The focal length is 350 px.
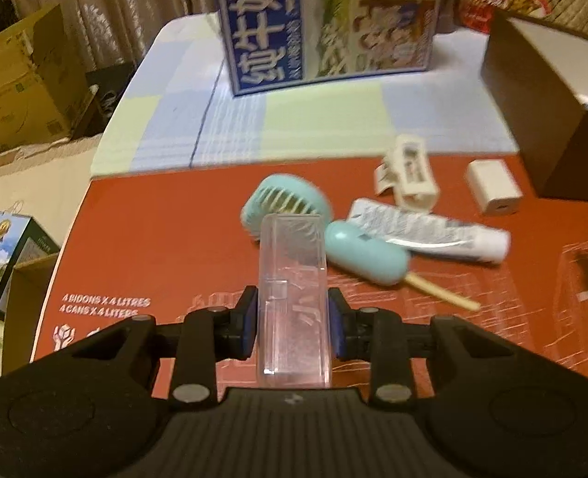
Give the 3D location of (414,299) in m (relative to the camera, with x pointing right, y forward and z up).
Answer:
(0.093, 0.254, -0.048)

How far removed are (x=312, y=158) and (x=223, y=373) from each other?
8.68 inches

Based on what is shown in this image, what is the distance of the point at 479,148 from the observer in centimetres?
34.1

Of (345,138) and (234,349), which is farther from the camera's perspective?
(345,138)

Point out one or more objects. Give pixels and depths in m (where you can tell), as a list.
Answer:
- blue milk carton box (330,4): 0.321 m
- red cardboard mat (154,250): 0.291 m
- teal handheld fan (297,208)
- white tube (433,231): 0.271 m
- white charger block (493,187): 0.281 m
- clear plastic case (292,286)

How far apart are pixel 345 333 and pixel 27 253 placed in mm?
645

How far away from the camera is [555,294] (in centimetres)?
24.1

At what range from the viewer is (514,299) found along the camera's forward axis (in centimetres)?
24.4

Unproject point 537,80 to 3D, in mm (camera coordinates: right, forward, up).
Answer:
(261, 271, 162)

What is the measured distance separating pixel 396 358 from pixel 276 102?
376mm

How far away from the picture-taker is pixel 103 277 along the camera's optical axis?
27.6 centimetres

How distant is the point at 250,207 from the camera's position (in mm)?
243

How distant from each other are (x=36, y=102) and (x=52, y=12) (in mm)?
290

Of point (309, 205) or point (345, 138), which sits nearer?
point (309, 205)

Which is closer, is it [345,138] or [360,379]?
[360,379]

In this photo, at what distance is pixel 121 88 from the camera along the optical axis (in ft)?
4.046

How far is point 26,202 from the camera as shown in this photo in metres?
0.701

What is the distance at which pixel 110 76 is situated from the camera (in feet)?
4.323
